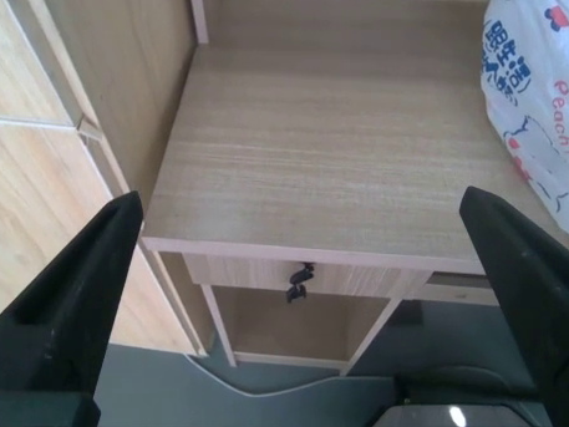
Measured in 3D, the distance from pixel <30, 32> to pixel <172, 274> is 410 mm.
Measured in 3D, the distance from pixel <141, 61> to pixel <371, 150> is 266 mm.
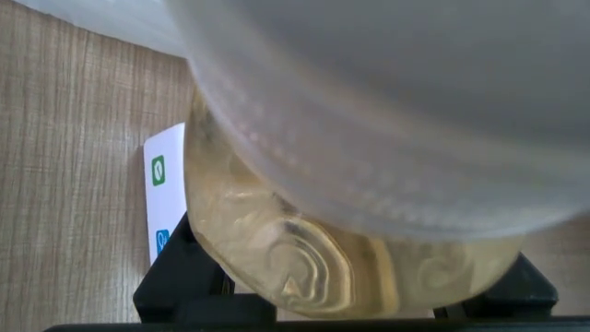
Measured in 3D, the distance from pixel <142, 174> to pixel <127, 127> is 33 mm.
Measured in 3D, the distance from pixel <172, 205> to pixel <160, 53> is 126 mm.
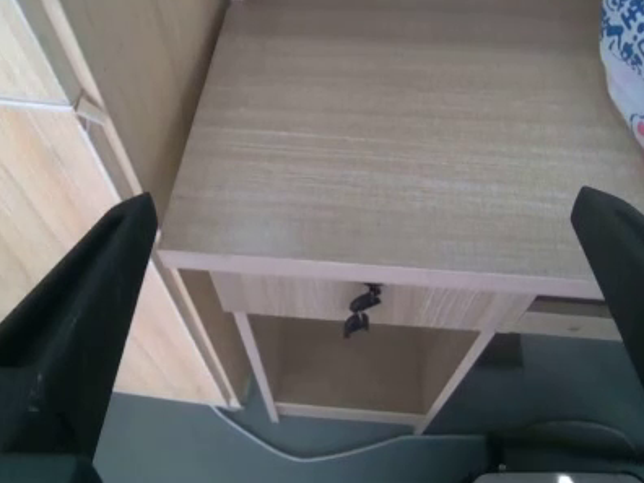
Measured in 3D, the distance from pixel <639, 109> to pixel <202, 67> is 397 mm.
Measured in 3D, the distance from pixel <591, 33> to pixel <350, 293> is 373 mm.
